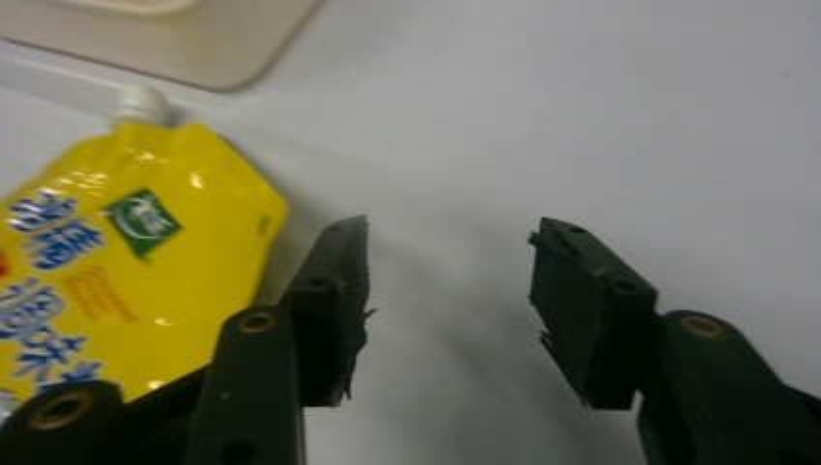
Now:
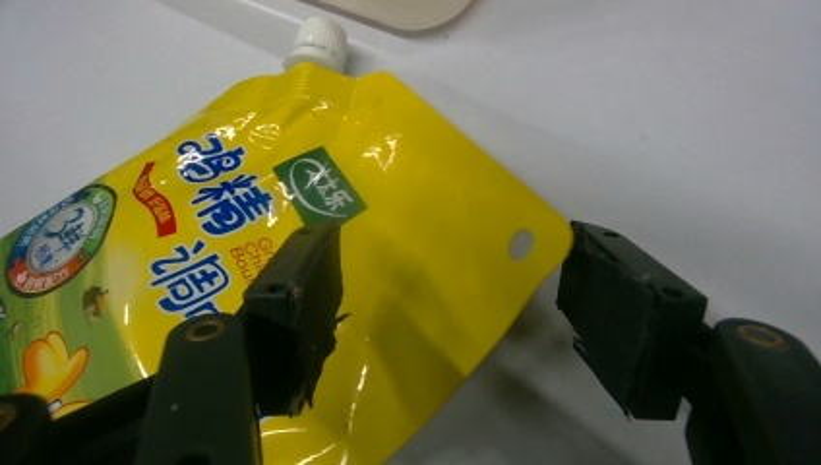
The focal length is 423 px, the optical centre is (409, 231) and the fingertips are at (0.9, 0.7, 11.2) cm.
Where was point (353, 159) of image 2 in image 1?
[172, 194]
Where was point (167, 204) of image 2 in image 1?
[1, 252]
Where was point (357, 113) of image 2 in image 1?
[176, 158]
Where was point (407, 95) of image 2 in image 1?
[213, 138]
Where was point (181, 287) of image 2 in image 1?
[14, 318]
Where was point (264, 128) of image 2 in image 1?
[94, 180]
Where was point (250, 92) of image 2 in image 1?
[81, 152]
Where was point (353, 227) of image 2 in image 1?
[173, 245]
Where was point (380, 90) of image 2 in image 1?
[194, 138]
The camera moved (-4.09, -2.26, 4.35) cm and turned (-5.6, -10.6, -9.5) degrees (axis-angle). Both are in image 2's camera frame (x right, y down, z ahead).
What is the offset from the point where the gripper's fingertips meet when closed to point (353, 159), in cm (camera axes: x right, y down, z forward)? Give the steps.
Same point in image 1: (172, 194)
Lens distortion: small
With the camera's turn undone = (172, 194) rotated by (5.6, 10.6, 9.5) degrees = (275, 126)
Disparity in x = 275 − 353 = -78 px
Pixels from centre = 275 − 409 = -134 px
Depth = (focal length × move right − pixels from centre × move ahead) / disparity = (423 × (-4.09) − (-134) × 4.35) / (-78) = (-1730.07 − (-582.9)) / (-78) = -1147.17 / (-78) = 14.7 cm
Right of the camera = (x − centre x) × depth / focal length = (353 − 409) × 14.7 / 423 = -1.9 cm
Down from the camera = (y − centre y) × depth / focal length = (159 − 231) × 14.7 / 423 = -2.5 cm
Offset = (right, down, depth) − fingertips = (-1.9, -2.5, 14.7) − (0.9, 0.7, 11.2) = (-2.8, -3.2, 3.5) cm
Between the fingers? no
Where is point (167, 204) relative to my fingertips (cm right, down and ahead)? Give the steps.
Same point in image 1: (1, 252)
Lens distortion: small
With the camera's turn undone = (1, 252) rotated by (5.6, 10.6, 9.5) degrees = (133, 158)
Disparity in y = 158 − 204 = -46 px
Pixels from centre = 158 − 231 = -73 px
Depth = (focal length × move down − pixels from centre × move ahead) / disparity = (423 × (-2.26) − (-73) × 4.35) / (-46) = (-955.98 − (-317.55)) / (-46) = -638.43 / (-46) = 13.9 cm
Right of the camera = (x − centre x) × depth / focal length = (167 − 409) × 13.9 / 423 = -8.0 cm
Down from the camera = (y − centre y) × depth / focal length = (204 − 231) × 13.9 / 423 = -0.9 cm
Offset = (right, down, depth) − fingertips = (-8.0, -0.9, 13.9) − (0.9, 0.7, 11.2) = (-8.9, -1.6, 2.7) cm
Between the fingers? no
